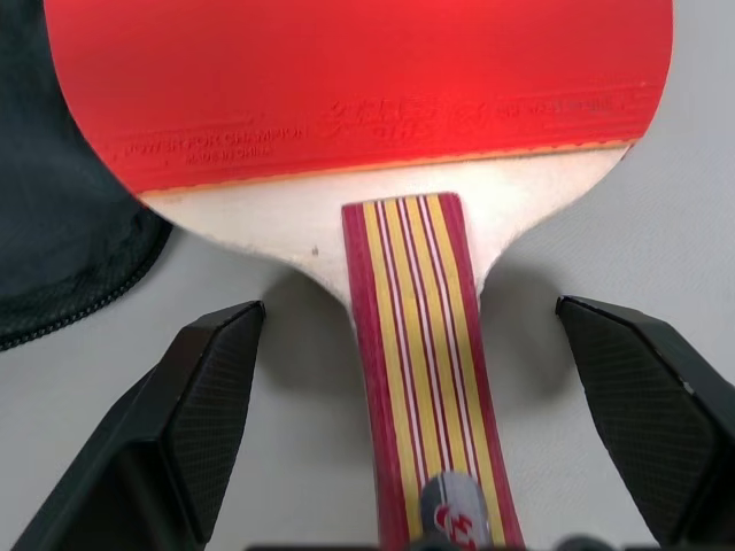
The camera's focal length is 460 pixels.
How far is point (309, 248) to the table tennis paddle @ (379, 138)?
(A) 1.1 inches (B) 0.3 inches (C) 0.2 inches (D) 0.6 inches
(A) 1.1 inches
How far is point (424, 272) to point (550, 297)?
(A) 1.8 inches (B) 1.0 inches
(A) 1.8 inches
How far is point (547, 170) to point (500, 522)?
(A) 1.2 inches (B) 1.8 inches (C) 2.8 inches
(C) 2.8 inches
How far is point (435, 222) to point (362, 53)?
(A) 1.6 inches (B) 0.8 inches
(A) 1.6 inches
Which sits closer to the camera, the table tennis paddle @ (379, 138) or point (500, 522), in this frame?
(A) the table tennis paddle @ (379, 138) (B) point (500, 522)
(B) point (500, 522)
